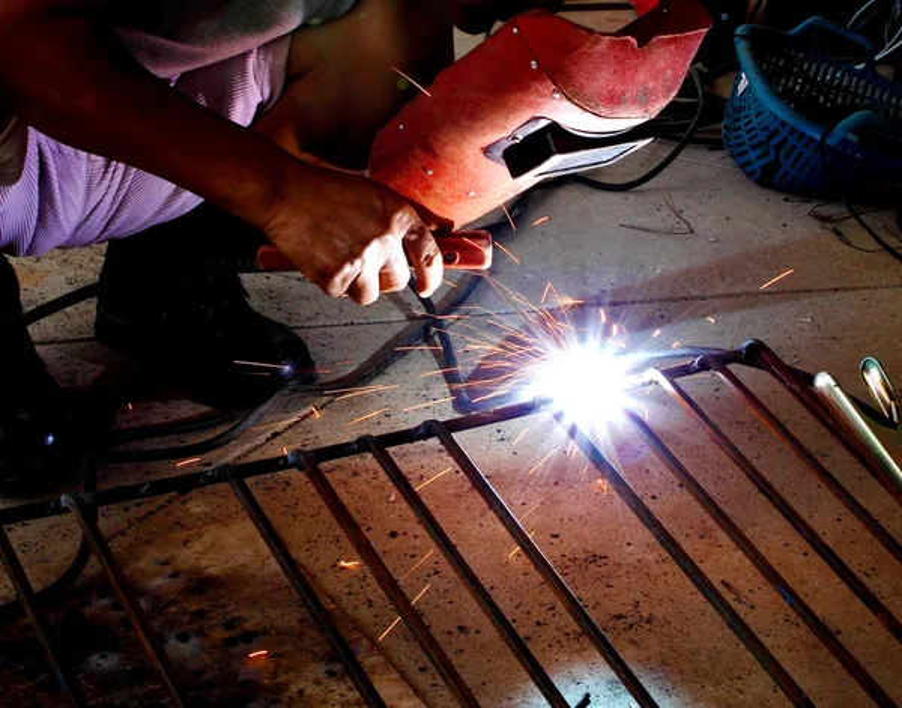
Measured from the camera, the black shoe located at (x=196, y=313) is 1.400 meters away.
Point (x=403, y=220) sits 1.097 meters from the camera.
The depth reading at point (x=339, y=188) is 1.082 meters.
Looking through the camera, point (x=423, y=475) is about 1.322 meters away.
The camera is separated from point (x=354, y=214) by 1.082 meters.
